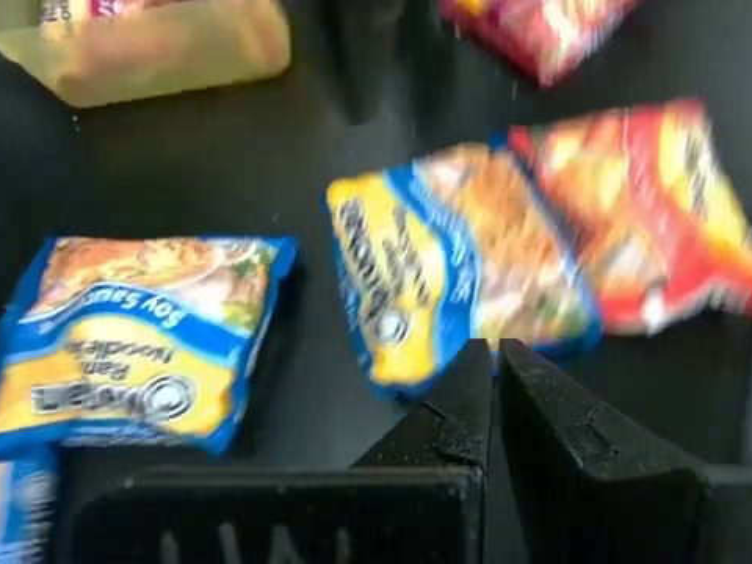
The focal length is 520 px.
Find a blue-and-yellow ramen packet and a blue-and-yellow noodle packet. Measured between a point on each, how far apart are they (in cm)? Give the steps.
Blue-and-yellow ramen packet: pixel (7, 491), depth ≈ 22.3 cm
Blue-and-yellow noodle packet: pixel (135, 320), depth ≈ 24.1 cm
Difference across the image ≈ 8.6 cm
Depth difference = 24.1 - 22.3 = 1.8 cm
Distance = √(difference across the image² + depth difference²) = √(8.6² + 1.8²) = 8.8 cm
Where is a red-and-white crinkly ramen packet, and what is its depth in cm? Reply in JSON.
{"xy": [633, 180], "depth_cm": 26.0}
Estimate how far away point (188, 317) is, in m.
0.25
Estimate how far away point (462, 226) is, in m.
0.27
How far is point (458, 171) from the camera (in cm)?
29.1
